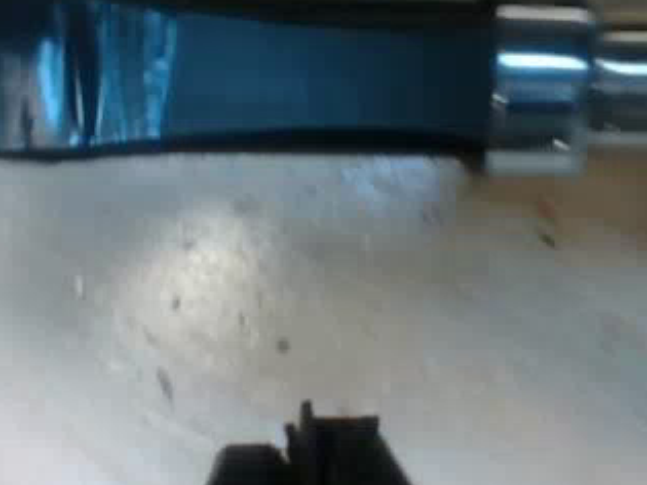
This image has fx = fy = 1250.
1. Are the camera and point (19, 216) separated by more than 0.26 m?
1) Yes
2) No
2
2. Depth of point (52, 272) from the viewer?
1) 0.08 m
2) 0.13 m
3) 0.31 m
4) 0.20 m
4
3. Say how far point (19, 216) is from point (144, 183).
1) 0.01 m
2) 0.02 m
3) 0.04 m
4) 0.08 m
2
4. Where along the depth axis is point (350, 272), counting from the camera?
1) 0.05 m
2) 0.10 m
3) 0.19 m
3
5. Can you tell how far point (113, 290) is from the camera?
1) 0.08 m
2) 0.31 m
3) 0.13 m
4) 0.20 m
4
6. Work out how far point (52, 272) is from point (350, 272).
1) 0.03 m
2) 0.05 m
2
